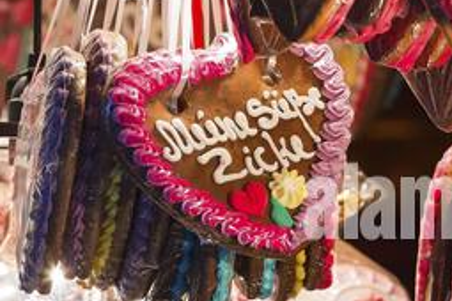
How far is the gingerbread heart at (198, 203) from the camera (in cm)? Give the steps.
Edges: (113, 116), (352, 118)
Physical size ≈ 27.2 cm
Size in pixels = √((352 − 113)² + (118 − 116)²) = 239 px
Focal length ≈ 2630 px
Distance = focal length × physical size ÷ size in pixels = 2630 × 27.2 ÷ 239 = 299.3 cm
